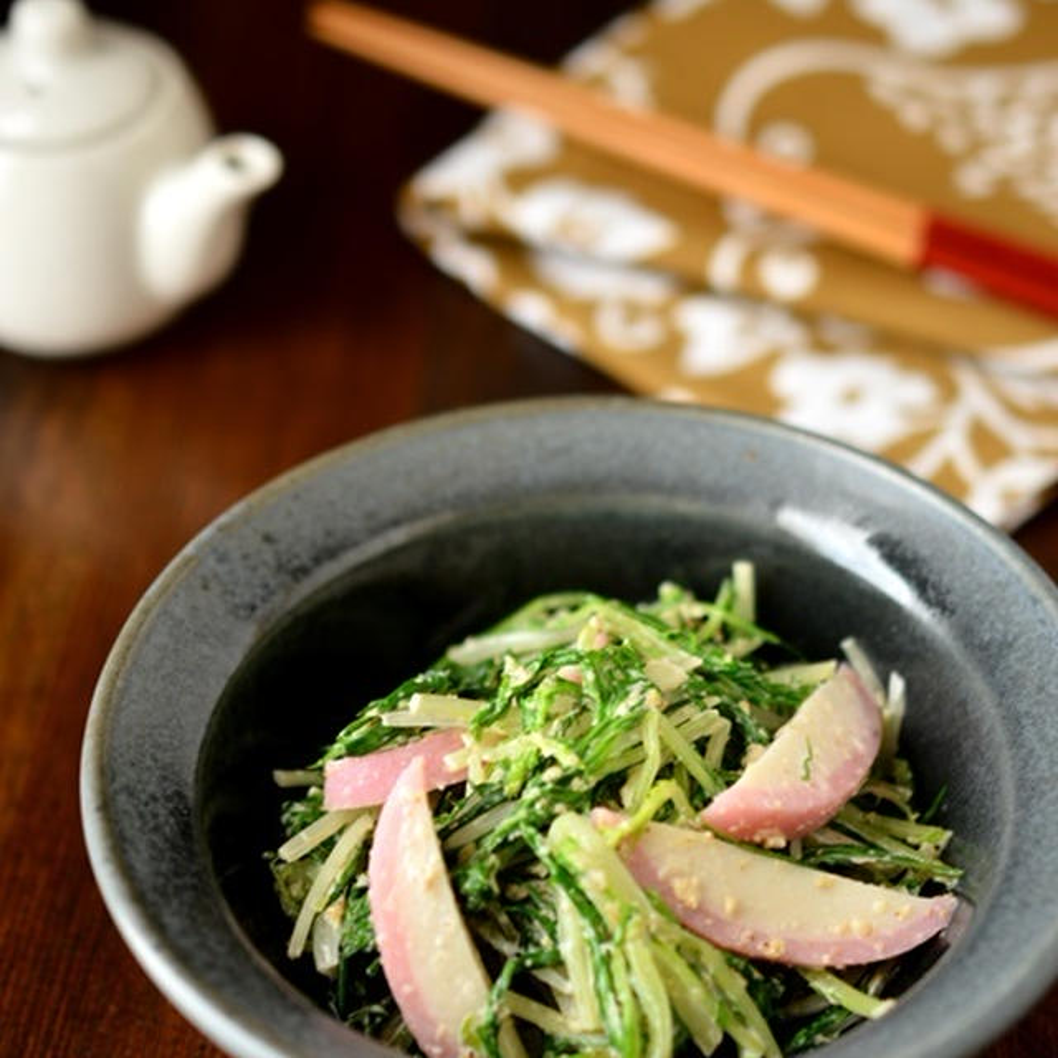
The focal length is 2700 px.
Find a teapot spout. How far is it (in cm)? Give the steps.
Pixel: (202, 215)
Opposite edges: (152, 291), (253, 136)
Apparent span = sqrt((253 - 152)^2 + (291 - 136)^2) = 185 px
Real span ≈ 3.8 cm
Distance = focal length * real span / apparent span = 2700 * 3.8 / 185 = 55.5 cm
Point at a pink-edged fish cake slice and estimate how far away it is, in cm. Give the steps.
Pixel: (774, 901)
Opposite edges: (592, 819), (939, 931)
Apparent span = sqrt((939 - 592)^2 + (931 - 819)^2) = 365 px
Real span ≈ 5.2 cm
Distance = focal length * real span / apparent span = 2700 * 5.2 / 365 = 38.5 cm
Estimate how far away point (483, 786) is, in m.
0.397
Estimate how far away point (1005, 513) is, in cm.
51.8
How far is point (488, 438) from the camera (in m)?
0.448
